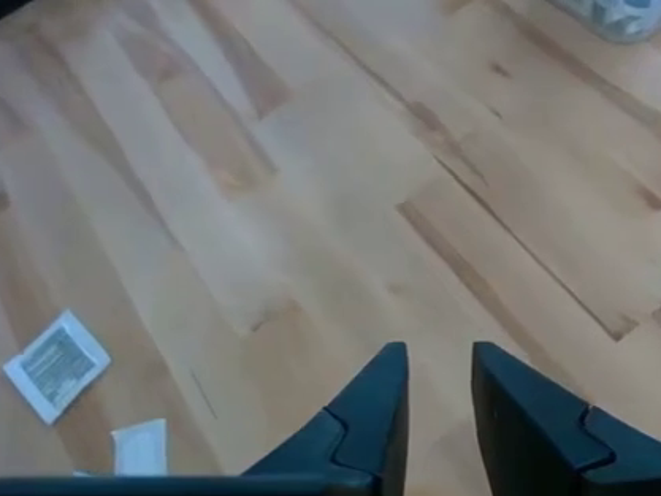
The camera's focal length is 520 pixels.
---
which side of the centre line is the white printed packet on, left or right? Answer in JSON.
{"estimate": "left"}
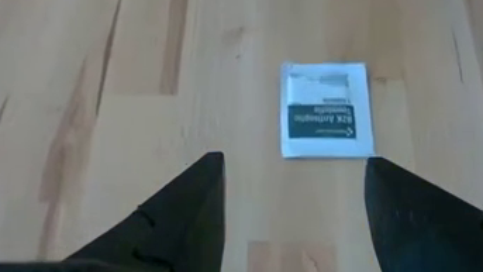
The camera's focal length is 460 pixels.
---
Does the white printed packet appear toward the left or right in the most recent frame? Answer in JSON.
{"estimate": "right"}
